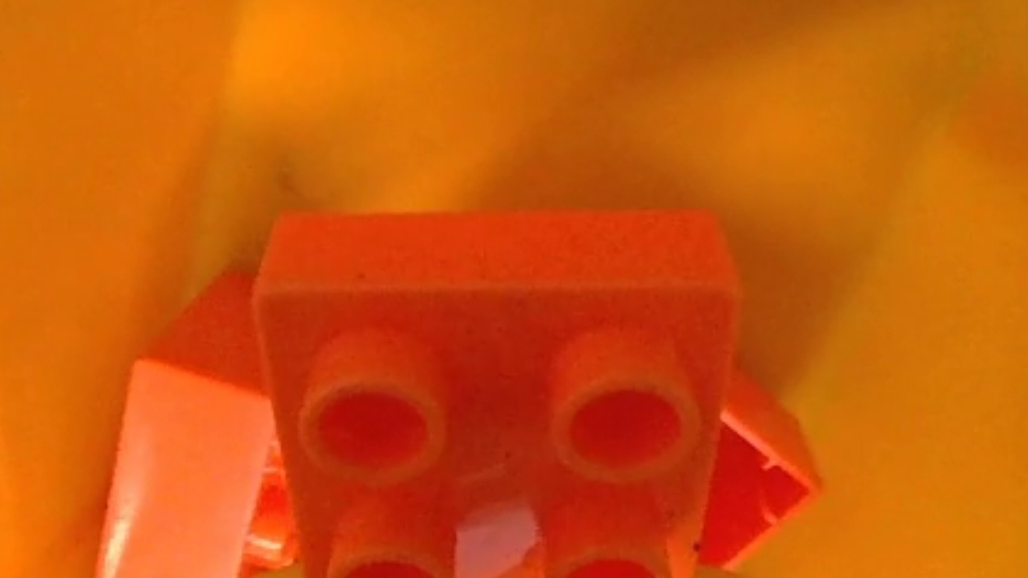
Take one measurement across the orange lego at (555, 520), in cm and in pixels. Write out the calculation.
Actual size ≈ 2.9 cm
Opposite edges: (298, 522), (700, 520)
Apparent size = √((700 - 298)² + (522 - 520)²) = 402 px
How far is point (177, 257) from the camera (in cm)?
13.9
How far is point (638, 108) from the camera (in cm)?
13.4
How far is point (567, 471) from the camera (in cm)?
6.7
